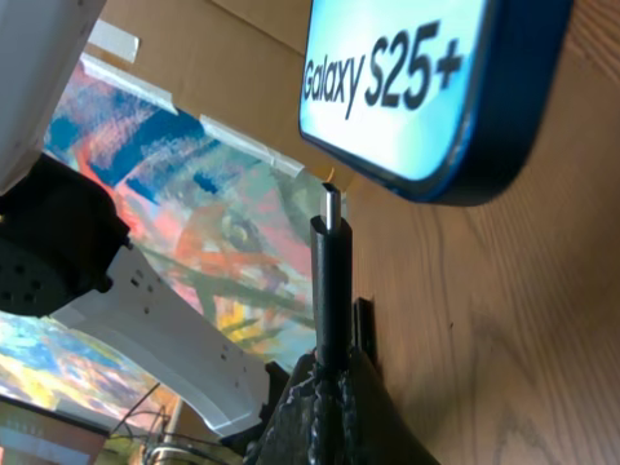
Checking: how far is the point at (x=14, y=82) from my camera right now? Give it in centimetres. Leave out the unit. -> 21.2
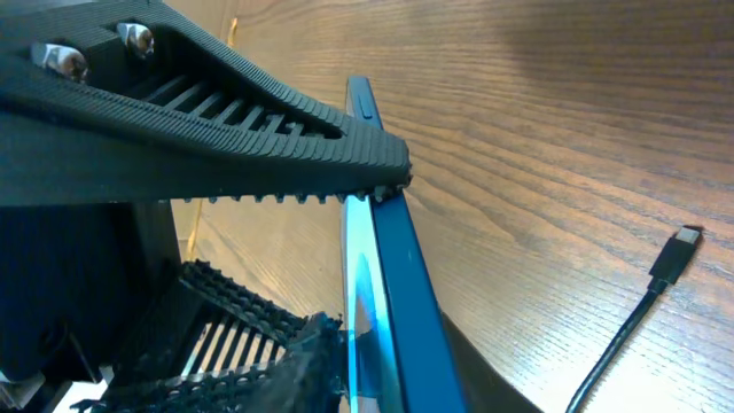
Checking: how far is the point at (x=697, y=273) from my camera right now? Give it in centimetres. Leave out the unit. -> 18.4
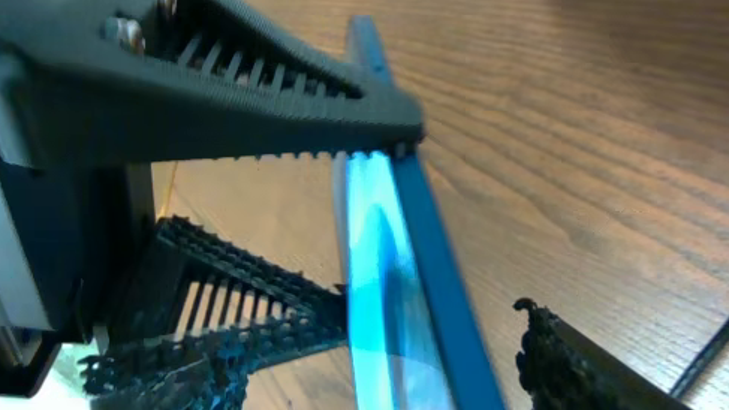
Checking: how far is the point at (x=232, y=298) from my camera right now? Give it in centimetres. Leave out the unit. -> 17.2
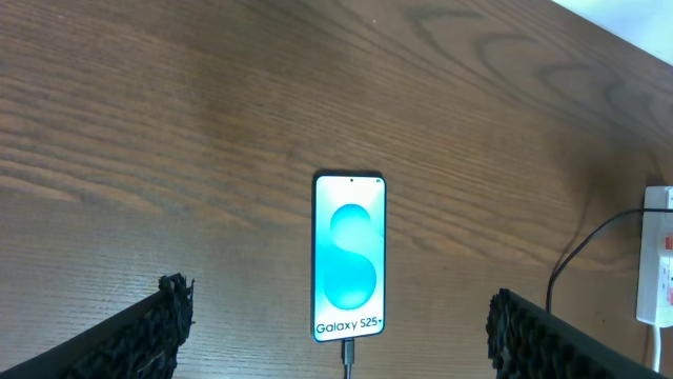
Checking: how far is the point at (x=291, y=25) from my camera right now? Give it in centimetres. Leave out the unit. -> 32.3
